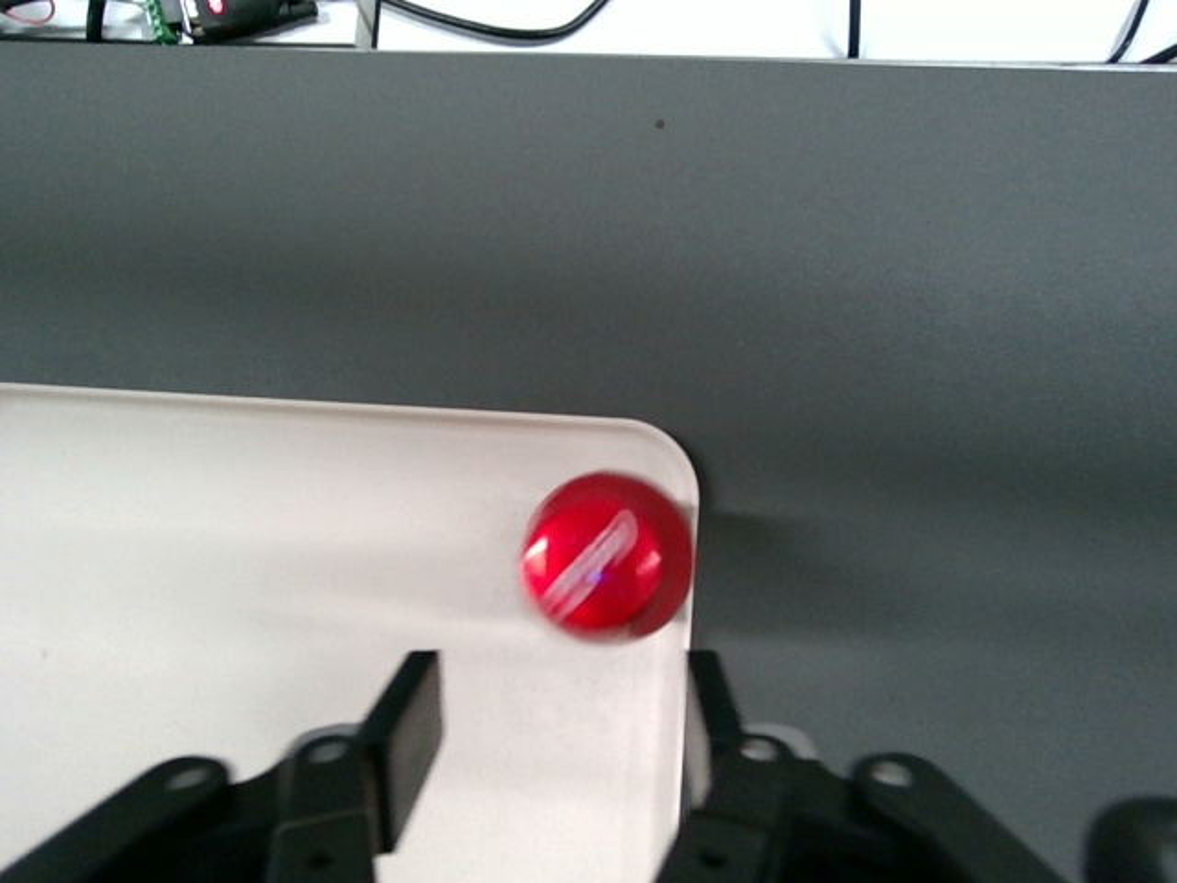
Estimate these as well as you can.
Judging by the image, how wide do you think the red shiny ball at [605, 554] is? 6.0 cm
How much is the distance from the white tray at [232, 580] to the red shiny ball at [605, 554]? 20.9 cm
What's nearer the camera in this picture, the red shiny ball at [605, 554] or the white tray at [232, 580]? the red shiny ball
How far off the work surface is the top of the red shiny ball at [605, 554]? 9.5 cm
